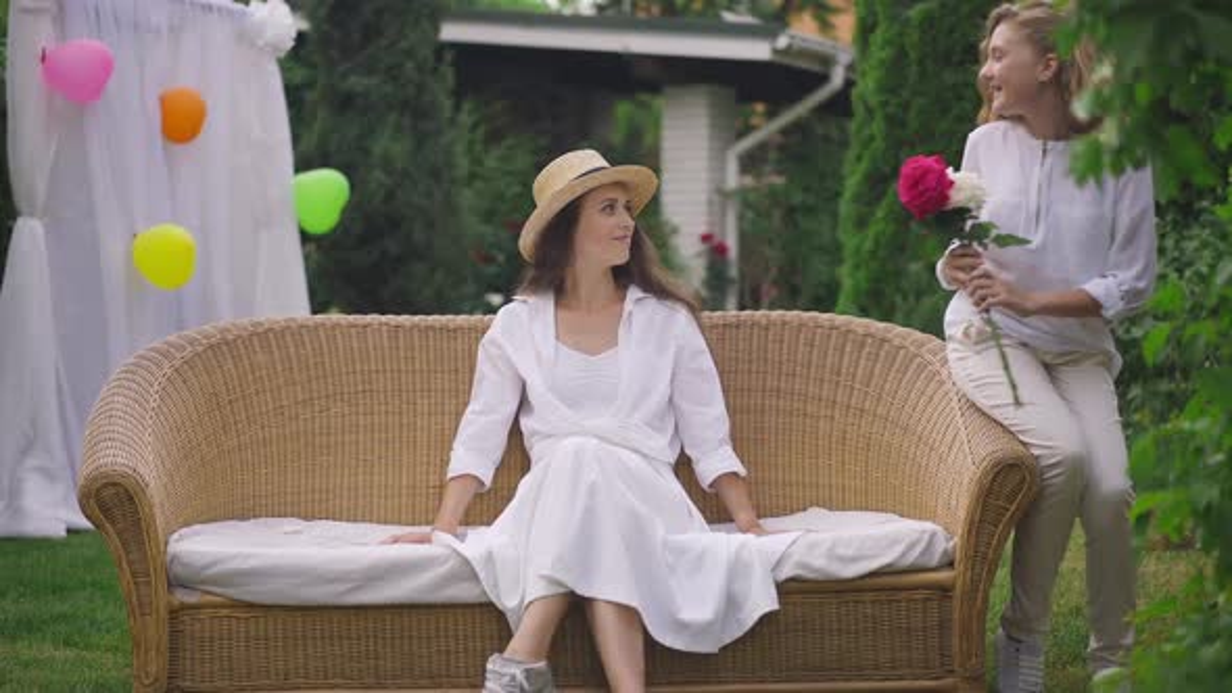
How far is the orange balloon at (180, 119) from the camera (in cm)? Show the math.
Edge pixels: (182, 86), (182, 144)
Physical size ≈ 21.4 cm
Size in the image = 144 - 86 = 58 px
Focal length ≈ 1910 px
Distance from the camera = focal length * physical size / size in the image = 1910 * 21.4 / 58 = 704.7 cm
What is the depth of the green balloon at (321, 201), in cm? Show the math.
Edge pixels: (321, 167), (321, 235)
Physical size ≈ 26.7 cm
Size in the image = 235 - 167 = 68 px
Distance from the camera = focal length * physical size / size in the image = 1910 * 26.7 / 68 = 750.0 cm
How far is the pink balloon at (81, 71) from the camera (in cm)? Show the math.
Edge pixels: (40, 70), (113, 70)
Physical size ≈ 25.0 cm
Size in the image = 113 - 40 = 73 px
Distance from the camera = focal length * physical size / size in the image = 1910 * 25.0 / 73 = 654.1 cm
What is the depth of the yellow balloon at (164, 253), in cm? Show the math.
Edge pixels: (164, 223), (164, 290)
Physical size ≈ 23.6 cm
Size in the image = 290 - 223 = 67 px
Distance from the camera = focal length * physical size / size in the image = 1910 * 23.6 / 67 = 672.8 cm
